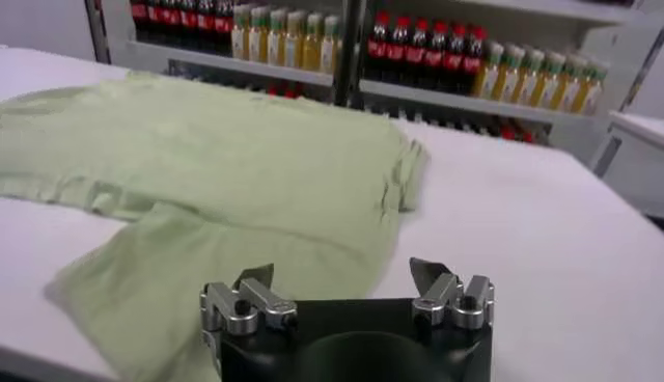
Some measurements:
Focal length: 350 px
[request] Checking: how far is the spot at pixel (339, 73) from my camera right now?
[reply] 1.245 m
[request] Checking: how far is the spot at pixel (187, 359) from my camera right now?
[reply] 0.195 m
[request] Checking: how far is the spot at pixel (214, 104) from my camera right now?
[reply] 0.596 m
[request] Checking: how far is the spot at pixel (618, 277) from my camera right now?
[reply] 0.324 m
